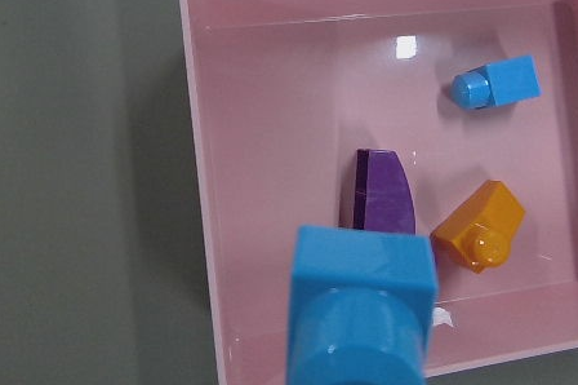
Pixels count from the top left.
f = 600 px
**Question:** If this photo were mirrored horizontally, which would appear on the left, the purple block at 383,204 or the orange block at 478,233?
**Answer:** The orange block

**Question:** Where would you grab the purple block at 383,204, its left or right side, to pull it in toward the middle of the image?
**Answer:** Left

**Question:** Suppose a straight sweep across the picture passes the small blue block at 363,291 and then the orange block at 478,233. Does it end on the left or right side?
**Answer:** Right

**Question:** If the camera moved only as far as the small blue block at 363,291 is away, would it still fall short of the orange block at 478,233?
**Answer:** Yes

